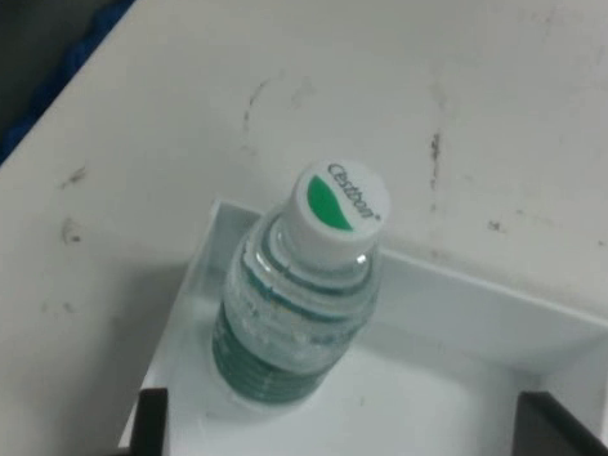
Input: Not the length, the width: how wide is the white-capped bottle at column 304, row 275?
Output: I'd put it at 5.9 centimetres.
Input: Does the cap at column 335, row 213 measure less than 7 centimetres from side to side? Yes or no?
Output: yes
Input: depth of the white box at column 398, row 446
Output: Depth: 40.8 centimetres.
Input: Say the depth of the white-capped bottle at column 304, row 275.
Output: About 28.6 centimetres from the camera.
